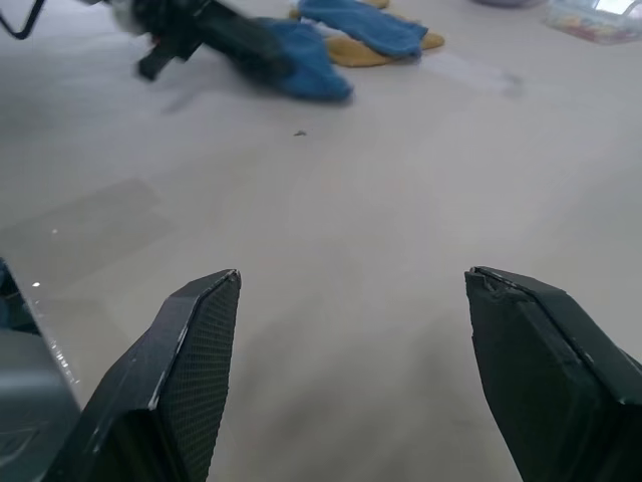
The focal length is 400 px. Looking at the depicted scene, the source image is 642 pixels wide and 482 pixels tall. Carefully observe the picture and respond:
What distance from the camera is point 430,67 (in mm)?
363

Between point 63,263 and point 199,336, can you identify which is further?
point 63,263

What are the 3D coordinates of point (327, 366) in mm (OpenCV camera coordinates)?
(4, 39, 123)

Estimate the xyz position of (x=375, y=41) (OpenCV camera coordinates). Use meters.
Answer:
(0.055, -0.184, 0.360)

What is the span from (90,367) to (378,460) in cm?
10.5

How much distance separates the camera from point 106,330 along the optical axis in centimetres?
15.1

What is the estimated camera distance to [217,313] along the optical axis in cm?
8.4

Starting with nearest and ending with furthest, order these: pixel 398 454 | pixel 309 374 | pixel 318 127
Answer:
pixel 398 454
pixel 309 374
pixel 318 127

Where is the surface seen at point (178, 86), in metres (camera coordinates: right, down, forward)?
(-0.111, -0.124, 0.314)

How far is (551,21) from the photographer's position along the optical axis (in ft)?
1.562

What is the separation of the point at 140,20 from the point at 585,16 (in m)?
0.486

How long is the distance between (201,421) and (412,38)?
1.302ft

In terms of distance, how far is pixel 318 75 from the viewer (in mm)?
290

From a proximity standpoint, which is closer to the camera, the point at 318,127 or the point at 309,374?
the point at 309,374

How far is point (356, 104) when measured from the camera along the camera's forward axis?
0.985 feet

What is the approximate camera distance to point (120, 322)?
15.4cm

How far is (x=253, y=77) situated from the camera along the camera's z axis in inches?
13.08

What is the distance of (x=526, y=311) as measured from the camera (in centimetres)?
7.2

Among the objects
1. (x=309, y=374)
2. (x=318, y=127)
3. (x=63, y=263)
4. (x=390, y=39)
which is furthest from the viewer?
(x=390, y=39)

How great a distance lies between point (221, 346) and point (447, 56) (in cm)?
39.2

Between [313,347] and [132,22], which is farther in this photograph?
[132,22]

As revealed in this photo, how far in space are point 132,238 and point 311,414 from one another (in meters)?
0.128

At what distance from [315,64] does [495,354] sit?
0.263 meters
